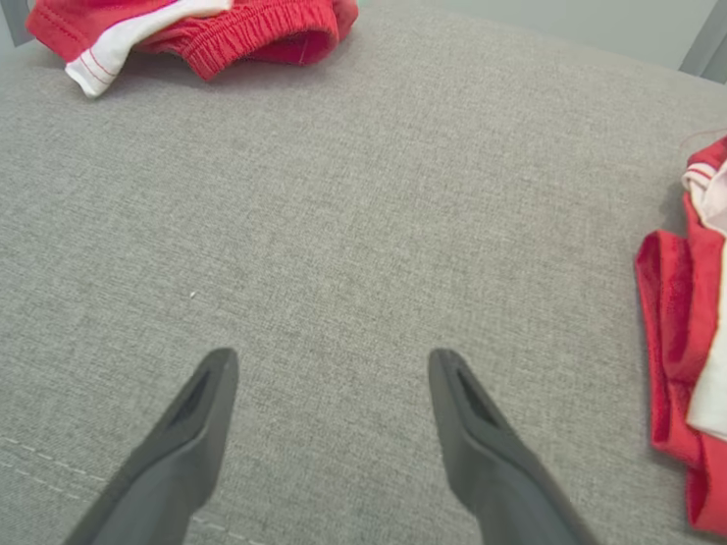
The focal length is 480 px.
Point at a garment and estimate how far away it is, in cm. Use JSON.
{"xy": [216, 31], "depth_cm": 23.0}
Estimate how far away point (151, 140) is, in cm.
21.7
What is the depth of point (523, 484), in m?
0.069
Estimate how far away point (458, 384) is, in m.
0.090
